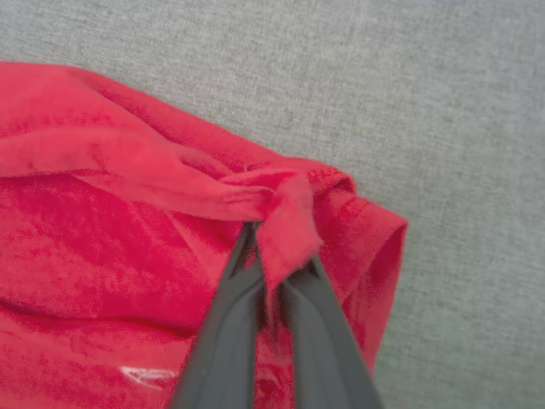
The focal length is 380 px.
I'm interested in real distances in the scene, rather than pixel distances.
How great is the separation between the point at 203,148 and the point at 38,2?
100mm

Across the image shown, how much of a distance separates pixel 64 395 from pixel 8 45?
14.4cm

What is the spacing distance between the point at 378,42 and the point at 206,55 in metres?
0.070

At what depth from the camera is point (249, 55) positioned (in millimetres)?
150

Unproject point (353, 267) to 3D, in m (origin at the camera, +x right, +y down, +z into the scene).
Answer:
(0.026, 0.021, 0.124)

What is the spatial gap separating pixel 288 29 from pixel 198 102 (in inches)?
1.87

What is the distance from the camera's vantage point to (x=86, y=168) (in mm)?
136

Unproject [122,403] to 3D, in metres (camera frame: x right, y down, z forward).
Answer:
(-0.053, 0.071, 0.132)

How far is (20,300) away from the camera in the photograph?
0.464ft

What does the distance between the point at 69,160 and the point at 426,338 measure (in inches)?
5.74

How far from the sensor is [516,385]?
0.444ft

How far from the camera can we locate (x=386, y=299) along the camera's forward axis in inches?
5.29

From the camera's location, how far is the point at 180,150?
0.439 ft

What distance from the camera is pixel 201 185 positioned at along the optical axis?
12.2cm

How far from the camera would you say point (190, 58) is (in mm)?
150

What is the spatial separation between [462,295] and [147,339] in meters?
0.116

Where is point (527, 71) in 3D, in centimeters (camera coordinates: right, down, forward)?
(10.2, -5.3, 14.8)

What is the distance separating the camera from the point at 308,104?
0.147 m
